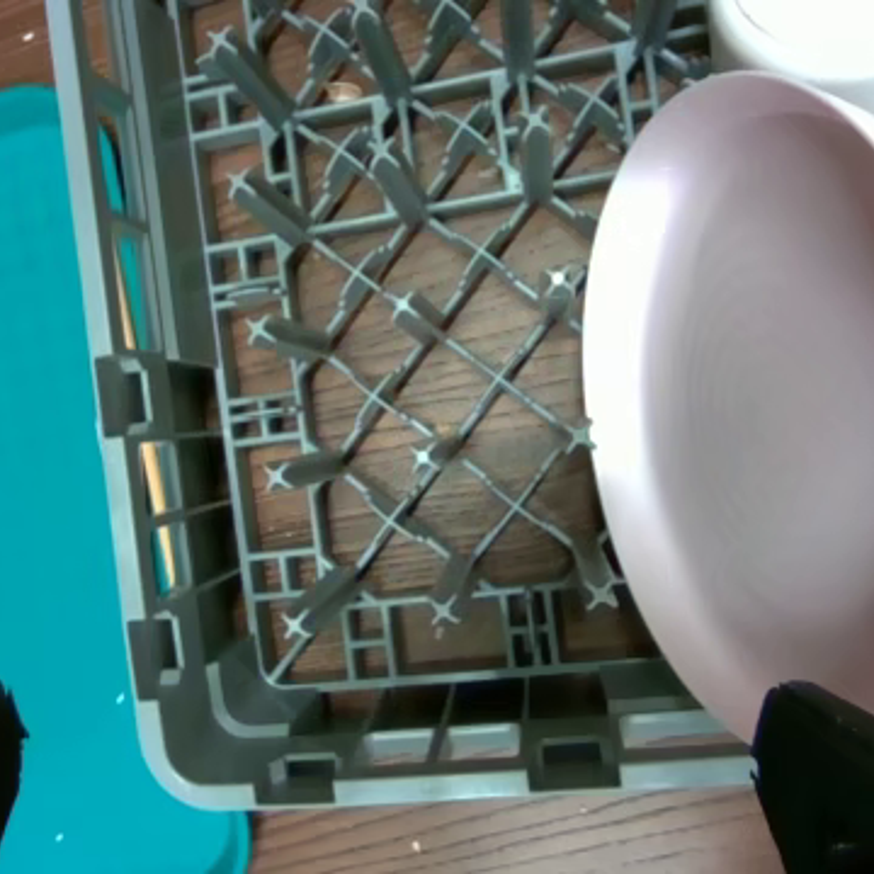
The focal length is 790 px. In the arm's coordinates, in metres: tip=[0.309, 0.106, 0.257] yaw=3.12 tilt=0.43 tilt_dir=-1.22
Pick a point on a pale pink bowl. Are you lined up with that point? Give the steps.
Pale pink bowl: at (807, 362)
Where the gripper would land: (486, 497)
Gap right in the picture: about 0.092 m
Gap up in the picture: about 0.052 m
Picture right, in the arm's axes = (cos(yaw), sin(yaw)) = (cos(3.12), sin(3.12)) = (-1.000, 0.022)
Picture up, in the arm's axes = (-sin(yaw), cos(yaw)) = (-0.022, -1.000)
Move = gap right * picture right + gap up * picture up = 0.092 * (-1.000, 0.022) + 0.052 * (-0.022, -1.000) = (-0.093, -0.050) m
Goal = tip + move = (0.309, 0.106) + (-0.093, -0.050) = (0.216, 0.056) m
Length of the move = sqrt((-0.093)^2 + (-0.050)^2) = 0.106 m
Lined up (within 0.02 m)? 0.106 >= 0.02, so no
